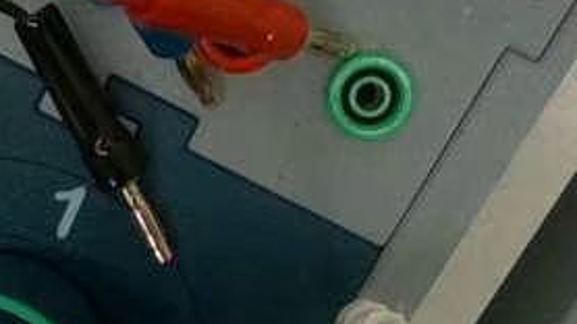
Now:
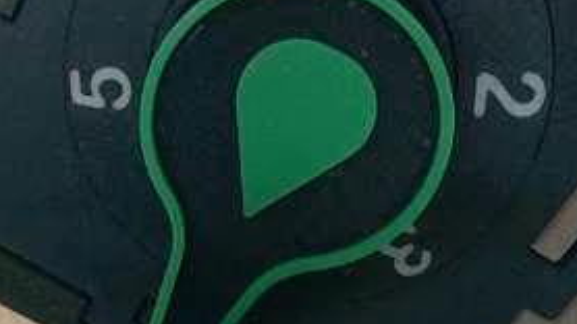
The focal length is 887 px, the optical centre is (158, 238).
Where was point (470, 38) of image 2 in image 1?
[132, 318]
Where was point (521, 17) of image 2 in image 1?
[170, 300]
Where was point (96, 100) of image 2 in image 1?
out of view
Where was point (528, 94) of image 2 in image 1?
out of view
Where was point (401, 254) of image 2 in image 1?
out of view
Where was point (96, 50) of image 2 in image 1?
out of view
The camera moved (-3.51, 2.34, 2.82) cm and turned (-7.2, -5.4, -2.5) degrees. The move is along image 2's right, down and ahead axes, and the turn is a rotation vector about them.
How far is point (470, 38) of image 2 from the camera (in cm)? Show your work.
Same point in image 1: (132, 318)
Lens distortion: small
With the camera's turn undone = (132, 318) rotated by (7.2, 5.4, 2.5) degrees = (215, 207)
Shift in x = 215 - 470 = -255 px
Pixels from centre = 215 - 158 = 57 px
Depth = (focal length * move right - pixels from centre * move ahead) / shift = (887 * (-3.51) - 57 * 2.82) / (-255) = (-3113.37 - 160.74) / (-255) = -3274.11 / (-255) = 12.8 cm
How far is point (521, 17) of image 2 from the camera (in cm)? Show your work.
Same point in image 1: (170, 300)
Lens distortion: small
With the camera's turn undone = (170, 300) rotated by (7.2, 5.4, 2.5) degrees = (254, 191)
Shift in x = 254 - 521 = -267 px
Pixels from centre = 254 - 158 = 96 px
Depth = (focal length * move right - pixels from centre * move ahead) / shift = (887 * (-3.51) - 96 * 2.82) / (-267) = (-3113.37 - 270.72) / (-267) = -3384.09 / (-267) = 12.7 cm
